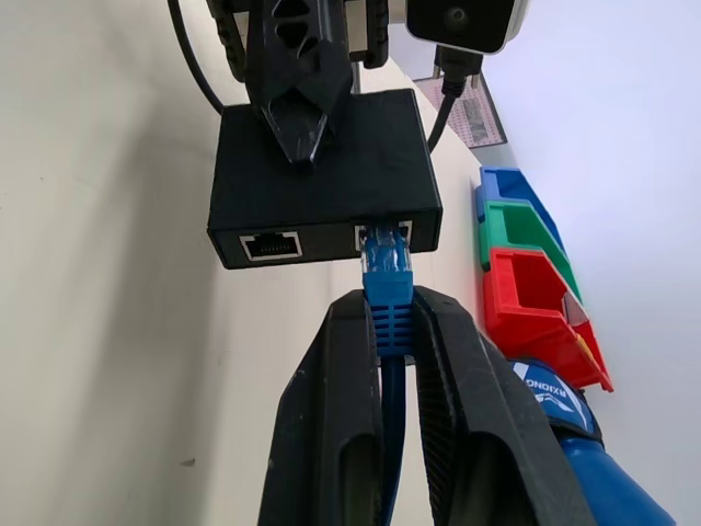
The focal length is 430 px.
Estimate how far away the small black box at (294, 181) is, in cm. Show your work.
True size ~ 5.9 cm
Opposite edges: (213, 190), (432, 168)
Size in pixels = sqrt((432 - 213)**2 + (190 - 168)**2) = 220 px
Distance from the camera = focal length * true size / size in pixels = 430 * 5.9 / 220 = 11.5 cm
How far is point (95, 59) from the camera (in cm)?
21.5
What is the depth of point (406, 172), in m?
0.115
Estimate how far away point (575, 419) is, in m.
0.402
